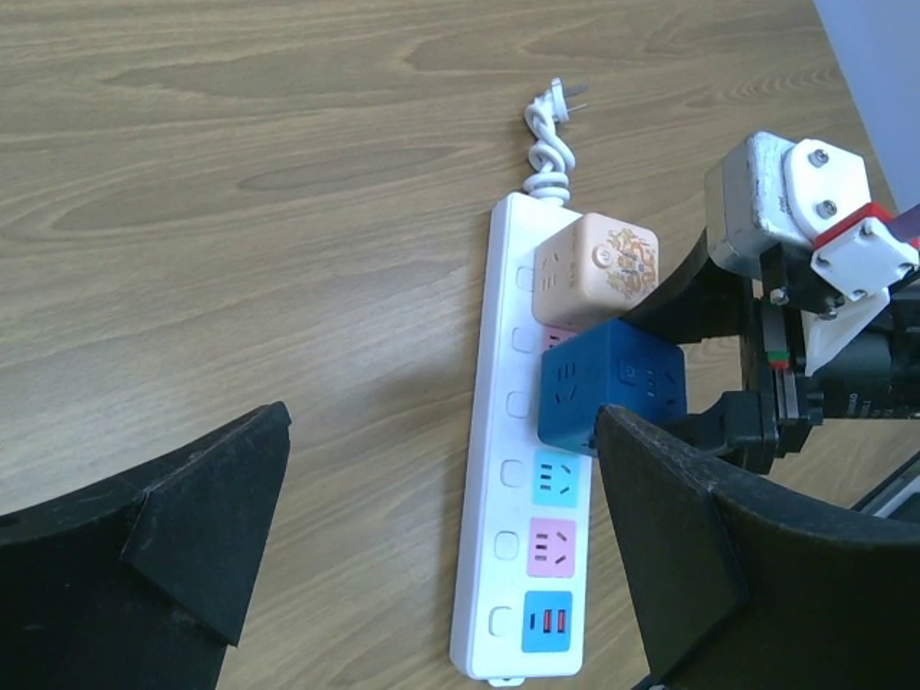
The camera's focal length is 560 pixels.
Q1. Report the 3D vector pointing from the gripper's fingertips to the power strip. Axes: x forward, y right, z up. Units: mm.
A1. 169, 20, -128

Q2. To reach the beige plug, what x, y, z offset in mm should be added to the fingertip position? Axes are the camera's: x forward, y right, z up.
A2. 170, 82, 63

